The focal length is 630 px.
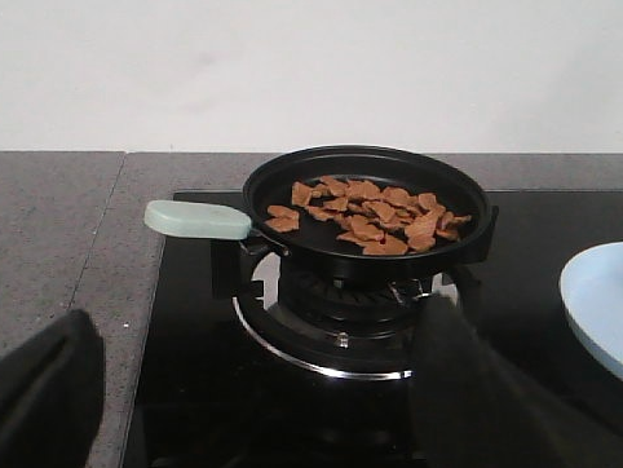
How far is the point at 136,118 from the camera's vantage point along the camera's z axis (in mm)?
669

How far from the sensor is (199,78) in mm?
653

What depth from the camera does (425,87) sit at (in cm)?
68.3

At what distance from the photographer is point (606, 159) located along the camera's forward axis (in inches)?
28.72

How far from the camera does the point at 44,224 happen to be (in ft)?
1.801

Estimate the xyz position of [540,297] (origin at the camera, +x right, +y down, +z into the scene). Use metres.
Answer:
(0.171, 0.048, 0.491)

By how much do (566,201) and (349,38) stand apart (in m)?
0.266

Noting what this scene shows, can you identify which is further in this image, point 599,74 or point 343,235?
point 599,74

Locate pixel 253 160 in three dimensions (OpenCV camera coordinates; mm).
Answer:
(-63, -80, 685)

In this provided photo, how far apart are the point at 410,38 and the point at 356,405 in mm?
411

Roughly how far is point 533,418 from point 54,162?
0.655m

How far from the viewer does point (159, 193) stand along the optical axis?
24.04 inches

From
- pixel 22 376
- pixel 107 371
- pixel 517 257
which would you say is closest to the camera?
pixel 22 376

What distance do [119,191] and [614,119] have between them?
545 millimetres

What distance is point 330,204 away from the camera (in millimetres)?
461

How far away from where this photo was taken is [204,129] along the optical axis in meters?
0.685

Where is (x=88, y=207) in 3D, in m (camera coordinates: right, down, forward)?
(-0.207, -0.025, 0.579)

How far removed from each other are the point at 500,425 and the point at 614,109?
726 millimetres

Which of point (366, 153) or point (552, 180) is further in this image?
point (552, 180)

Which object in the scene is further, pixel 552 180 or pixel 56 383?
pixel 552 180

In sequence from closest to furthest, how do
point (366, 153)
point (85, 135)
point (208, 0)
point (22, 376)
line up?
1. point (22, 376)
2. point (366, 153)
3. point (208, 0)
4. point (85, 135)

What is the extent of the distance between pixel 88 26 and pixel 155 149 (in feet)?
0.472

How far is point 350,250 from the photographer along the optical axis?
416mm
